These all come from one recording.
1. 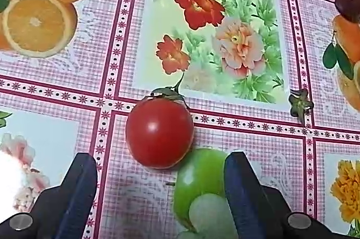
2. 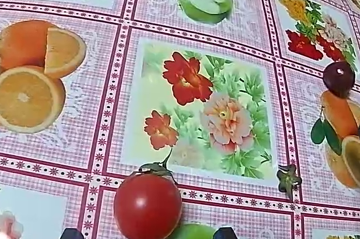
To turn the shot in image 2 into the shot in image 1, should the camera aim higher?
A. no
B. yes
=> A.
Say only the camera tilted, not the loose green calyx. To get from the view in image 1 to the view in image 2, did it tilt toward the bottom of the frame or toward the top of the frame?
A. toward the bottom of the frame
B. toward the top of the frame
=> B.
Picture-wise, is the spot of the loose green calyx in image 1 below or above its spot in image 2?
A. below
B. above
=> B.
